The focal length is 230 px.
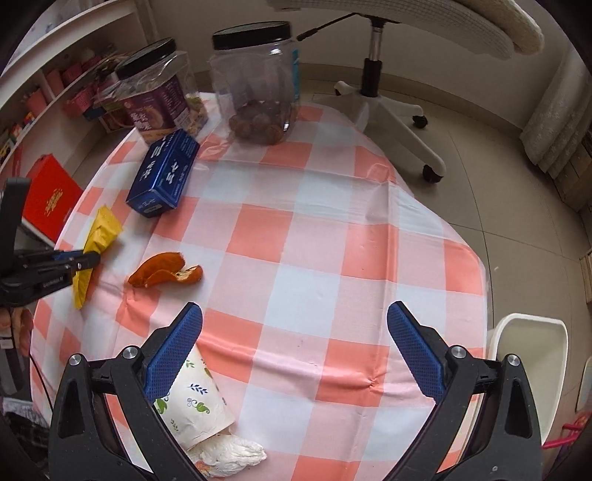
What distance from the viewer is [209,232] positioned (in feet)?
0.746

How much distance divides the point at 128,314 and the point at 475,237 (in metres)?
0.764

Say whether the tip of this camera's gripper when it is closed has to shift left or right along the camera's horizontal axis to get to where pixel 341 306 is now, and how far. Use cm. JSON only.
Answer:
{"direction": "right", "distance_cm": 3.8}

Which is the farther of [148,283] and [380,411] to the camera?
[148,283]

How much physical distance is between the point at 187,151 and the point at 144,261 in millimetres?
145

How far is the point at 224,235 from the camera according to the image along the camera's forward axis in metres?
0.225

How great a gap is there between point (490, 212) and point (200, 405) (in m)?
0.840

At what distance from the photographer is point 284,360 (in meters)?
0.168

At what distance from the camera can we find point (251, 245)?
0.719 feet

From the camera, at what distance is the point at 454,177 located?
602mm

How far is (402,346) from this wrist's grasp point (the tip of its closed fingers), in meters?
0.064

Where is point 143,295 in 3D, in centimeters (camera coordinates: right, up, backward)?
(-16.1, -5.7, -19.7)

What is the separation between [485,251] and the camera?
0.481 m

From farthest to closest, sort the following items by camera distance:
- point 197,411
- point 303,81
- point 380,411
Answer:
point 303,81
point 380,411
point 197,411

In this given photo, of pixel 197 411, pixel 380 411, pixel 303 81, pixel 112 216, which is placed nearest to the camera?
pixel 197 411

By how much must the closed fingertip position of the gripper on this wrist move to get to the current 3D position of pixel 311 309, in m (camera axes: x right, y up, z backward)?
(0.012, -0.021, -0.059)

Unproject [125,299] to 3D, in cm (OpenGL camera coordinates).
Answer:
(-18.7, -6.3, -19.4)

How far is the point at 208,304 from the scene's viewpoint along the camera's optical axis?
193 millimetres

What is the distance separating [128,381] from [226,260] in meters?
0.168

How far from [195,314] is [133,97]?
0.301m

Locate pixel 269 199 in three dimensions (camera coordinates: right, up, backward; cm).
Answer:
(-2.8, 4.5, -24.1)

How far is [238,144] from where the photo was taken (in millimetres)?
285

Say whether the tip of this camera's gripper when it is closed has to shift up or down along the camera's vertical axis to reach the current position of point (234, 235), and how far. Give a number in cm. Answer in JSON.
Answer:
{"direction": "up", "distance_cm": 4.3}

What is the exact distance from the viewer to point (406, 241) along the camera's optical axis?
8.15 inches

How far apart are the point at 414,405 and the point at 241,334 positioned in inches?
6.59

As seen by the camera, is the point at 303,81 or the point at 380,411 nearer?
the point at 380,411

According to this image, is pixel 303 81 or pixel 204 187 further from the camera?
pixel 303 81
